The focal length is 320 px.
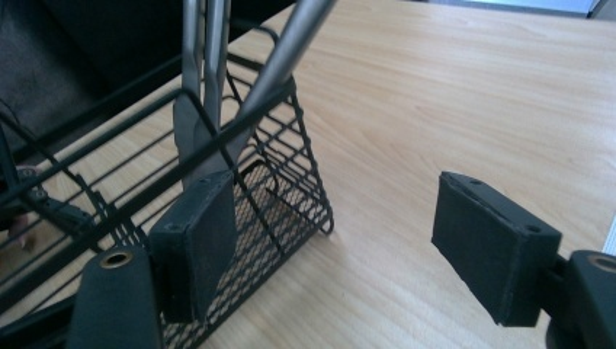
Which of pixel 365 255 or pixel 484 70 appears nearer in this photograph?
pixel 365 255

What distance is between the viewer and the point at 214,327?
19.9 cm

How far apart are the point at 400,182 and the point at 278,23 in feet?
1.23

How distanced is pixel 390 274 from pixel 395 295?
0.56 inches

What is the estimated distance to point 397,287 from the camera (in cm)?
19.6

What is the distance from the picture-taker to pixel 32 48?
2.910 feet

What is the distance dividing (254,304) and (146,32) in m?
1.14

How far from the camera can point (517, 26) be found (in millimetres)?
358

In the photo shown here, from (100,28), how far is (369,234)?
1125 millimetres

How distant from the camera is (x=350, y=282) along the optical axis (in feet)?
0.67

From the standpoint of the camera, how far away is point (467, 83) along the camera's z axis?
310 mm

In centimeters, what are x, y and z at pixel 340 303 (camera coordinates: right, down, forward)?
(2.1, 8.0, 19.7)

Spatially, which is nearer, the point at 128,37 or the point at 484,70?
the point at 484,70

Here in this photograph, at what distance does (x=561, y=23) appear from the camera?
1.130 feet

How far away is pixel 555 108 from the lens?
26.5cm

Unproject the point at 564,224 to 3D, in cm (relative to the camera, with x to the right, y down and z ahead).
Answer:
(16.4, 3.2, 19.9)

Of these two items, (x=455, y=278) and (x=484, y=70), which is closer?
(x=455, y=278)

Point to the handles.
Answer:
[211,50]
